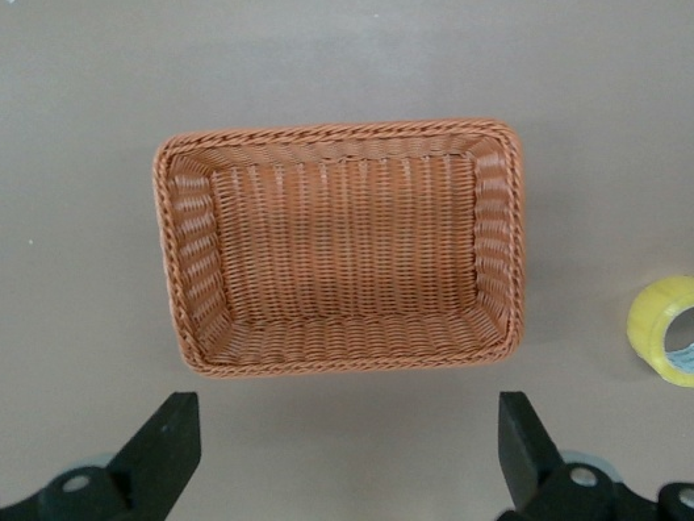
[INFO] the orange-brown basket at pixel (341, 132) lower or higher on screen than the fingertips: Higher
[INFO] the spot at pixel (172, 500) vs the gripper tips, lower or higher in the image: Lower
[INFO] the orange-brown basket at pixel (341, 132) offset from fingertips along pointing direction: 314 mm
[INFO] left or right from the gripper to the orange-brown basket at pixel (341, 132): Left
